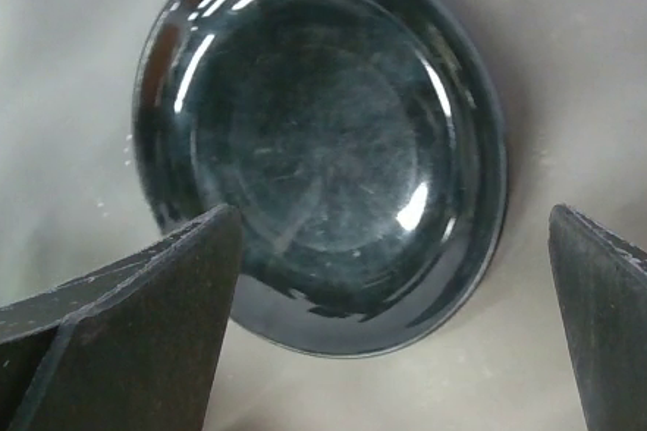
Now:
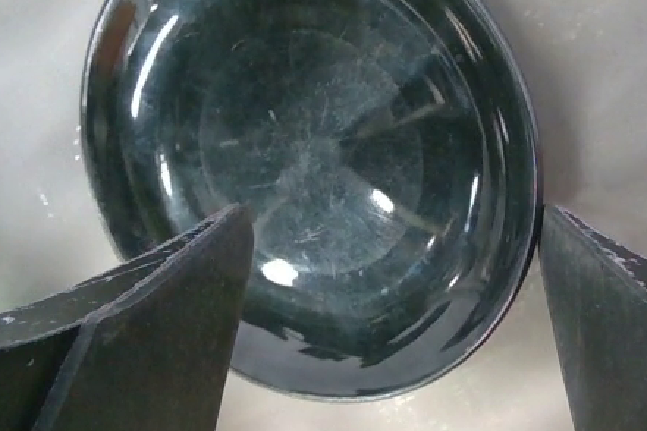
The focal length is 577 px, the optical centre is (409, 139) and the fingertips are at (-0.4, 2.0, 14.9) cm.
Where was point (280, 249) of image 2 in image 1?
[300, 231]
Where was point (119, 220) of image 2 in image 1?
[165, 216]
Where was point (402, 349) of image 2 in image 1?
[398, 303]
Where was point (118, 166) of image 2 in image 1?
[163, 167]
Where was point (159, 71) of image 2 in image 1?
[196, 84]
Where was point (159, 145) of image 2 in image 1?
[196, 147]
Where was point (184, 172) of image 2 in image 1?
[218, 169]
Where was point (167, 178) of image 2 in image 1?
[204, 175]
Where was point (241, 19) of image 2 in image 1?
[263, 38]
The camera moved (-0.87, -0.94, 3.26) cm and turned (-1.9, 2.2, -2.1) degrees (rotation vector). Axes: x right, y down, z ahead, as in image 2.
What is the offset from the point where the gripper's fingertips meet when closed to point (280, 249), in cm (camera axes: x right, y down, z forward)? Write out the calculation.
In image 1: (300, 231)
Lens distortion: small
With the camera's turn undone = (300, 231) rotated by (1.9, -2.2, 2.1) degrees = (274, 208)
Shift in y = 208 - 249 = -41 px
Pixels from centre = 208 - 139 = 69 px
Depth = (focal length * move down - pixels from centre * move ahead) / shift = (577 * (-0.94) - 69 * 3.26) / (-41) = (-542.38 - 224.94) / (-41) = -767.32 / (-41) = 18.7 cm
Right of the camera = (x - centre x) * depth / focal length = (280 - 409) * 18.7 / 577 = -4.2 cm
Down from the camera = (y - centre y) * depth / focal length = (249 - 139) * 18.7 / 577 = 3.6 cm
Offset = (right, down, depth) - fingertips = (-4.2, 3.6, 18.7) - (-0.4, 2.0, 14.9) = (-3.8, 1.6, 3.8) cm
Is that point where the fingertips would close? no
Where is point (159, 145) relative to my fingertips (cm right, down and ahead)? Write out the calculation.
In image 1: (196, 147)
Lens distortion: small
With the camera's turn undone = (196, 147) rotated by (1.9, -2.2, 2.1) degrees = (171, 119)
Shift in y = 119 - 145 = -26 px
Pixels from centre = 119 - 139 = -20 px
Depth = (focal length * move down - pixels from centre * move ahead) / shift = (577 * (-0.94) - (-20) * 3.26) / (-26) = (-542.38 - (-65.2)) / (-26) = -477.18 / (-26) = 18.4 cm
Right of the camera = (x - centre x) * depth / focal length = (159 - 409) * 18.4 / 577 = -8.0 cm
Down from the camera = (y - centre y) * depth / focal length = (145 - 139) * 18.4 / 577 = 0.2 cm
Offset = (right, down, depth) - fingertips = (-8.0, 0.2, 18.4) - (-0.4, 2.0, 14.9) = (-7.6, -1.8, 3.5) cm
Is that point where the fingertips would close? no
